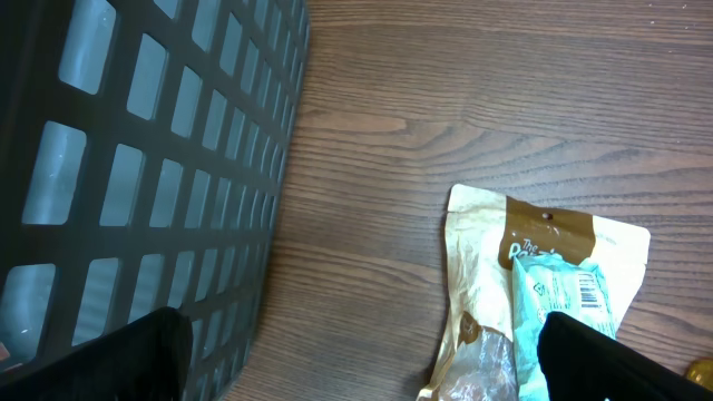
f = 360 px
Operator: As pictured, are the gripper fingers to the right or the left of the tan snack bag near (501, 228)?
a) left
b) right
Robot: a
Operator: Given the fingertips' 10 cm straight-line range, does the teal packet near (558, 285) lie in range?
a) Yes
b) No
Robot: b
